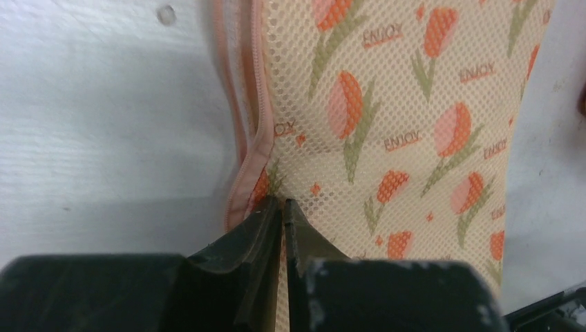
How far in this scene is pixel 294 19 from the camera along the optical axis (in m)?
0.120

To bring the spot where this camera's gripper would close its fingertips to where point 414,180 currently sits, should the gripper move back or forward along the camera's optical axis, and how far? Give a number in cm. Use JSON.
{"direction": "forward", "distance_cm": 1.9}

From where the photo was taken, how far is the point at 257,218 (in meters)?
0.111

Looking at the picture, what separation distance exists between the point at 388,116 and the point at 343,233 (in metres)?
0.065

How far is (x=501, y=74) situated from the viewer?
16.9 centimetres

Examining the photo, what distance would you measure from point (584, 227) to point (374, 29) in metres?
0.441

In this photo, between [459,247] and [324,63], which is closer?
[324,63]

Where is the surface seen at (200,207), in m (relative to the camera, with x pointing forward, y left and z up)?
(0.139, 0.042, -0.018)

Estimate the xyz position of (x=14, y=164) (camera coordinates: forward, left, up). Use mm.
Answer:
(103, 97, 2)

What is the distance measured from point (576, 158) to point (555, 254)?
132mm

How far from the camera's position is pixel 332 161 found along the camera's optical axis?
0.484ft

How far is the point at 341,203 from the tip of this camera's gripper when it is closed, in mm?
32

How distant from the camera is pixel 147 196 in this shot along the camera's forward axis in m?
0.127

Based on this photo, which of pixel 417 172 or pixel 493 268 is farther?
pixel 493 268

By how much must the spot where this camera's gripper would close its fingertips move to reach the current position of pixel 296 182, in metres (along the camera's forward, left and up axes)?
(-0.007, -0.008, 0.011)

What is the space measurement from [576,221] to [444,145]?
1.091ft

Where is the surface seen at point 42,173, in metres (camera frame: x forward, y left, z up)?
(0.107, 0.091, -0.001)

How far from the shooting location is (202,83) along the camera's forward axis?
12.3 centimetres

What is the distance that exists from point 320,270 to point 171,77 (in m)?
0.109

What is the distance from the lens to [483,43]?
15.8 cm

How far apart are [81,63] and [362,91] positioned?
11.4 cm

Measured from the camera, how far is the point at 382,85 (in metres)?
0.144

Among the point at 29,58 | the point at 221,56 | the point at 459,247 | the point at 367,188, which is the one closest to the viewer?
the point at 29,58

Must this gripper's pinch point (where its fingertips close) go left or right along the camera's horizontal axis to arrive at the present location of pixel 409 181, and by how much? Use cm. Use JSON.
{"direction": "right", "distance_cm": 7.2}

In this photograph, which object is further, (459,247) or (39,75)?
(459,247)

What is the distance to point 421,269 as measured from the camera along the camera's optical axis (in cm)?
3.2

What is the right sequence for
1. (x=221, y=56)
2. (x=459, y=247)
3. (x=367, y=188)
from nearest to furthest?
(x=221, y=56)
(x=367, y=188)
(x=459, y=247)
